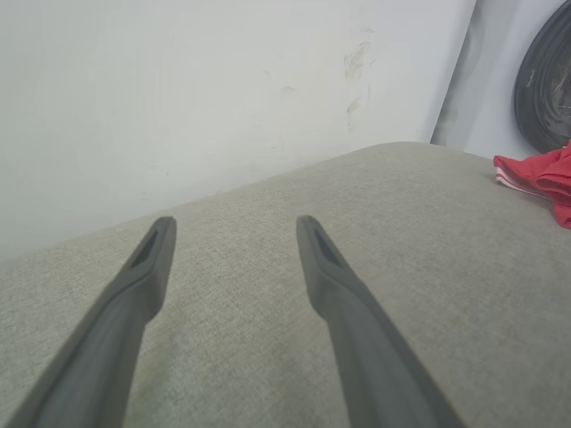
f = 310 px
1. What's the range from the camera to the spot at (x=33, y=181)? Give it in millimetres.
Close to 306 millimetres.
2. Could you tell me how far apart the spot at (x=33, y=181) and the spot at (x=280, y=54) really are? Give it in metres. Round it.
Looks like 0.40 metres.
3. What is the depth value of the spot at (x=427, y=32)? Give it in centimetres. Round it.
It's about 74 centimetres away.
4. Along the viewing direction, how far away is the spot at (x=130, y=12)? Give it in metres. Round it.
I'd estimate 0.32 metres.
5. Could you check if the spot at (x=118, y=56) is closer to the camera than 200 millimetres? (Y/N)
N
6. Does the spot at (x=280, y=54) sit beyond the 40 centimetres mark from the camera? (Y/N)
Y
